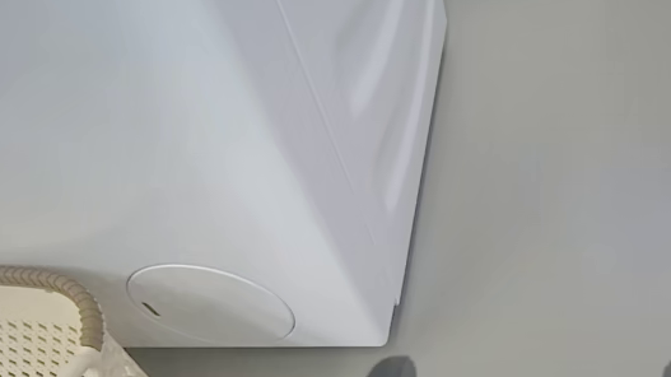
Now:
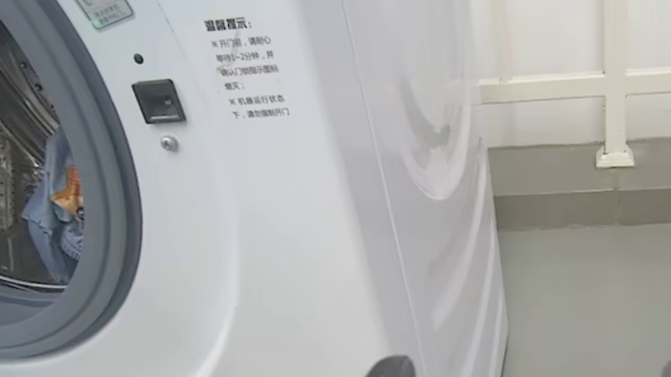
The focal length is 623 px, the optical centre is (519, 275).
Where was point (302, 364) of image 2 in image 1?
[71, 27]
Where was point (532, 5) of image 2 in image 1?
out of view
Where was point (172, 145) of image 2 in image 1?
out of view
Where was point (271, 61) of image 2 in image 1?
out of view
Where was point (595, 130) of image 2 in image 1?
out of view
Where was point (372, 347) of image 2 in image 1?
out of view
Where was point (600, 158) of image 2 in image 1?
out of view
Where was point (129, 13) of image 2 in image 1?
out of view
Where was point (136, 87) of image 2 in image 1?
out of view
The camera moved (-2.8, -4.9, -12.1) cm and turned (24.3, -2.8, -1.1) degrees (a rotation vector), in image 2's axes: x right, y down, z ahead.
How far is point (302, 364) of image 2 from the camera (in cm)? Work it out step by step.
Match in image 1: (71, 27)
Lens distortion: too large to triangulate
Depth by eye: about 38.8 cm
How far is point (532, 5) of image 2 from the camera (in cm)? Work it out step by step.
Match in image 1: out of view, so can't triangulate
Depth by eye: about 108.9 cm
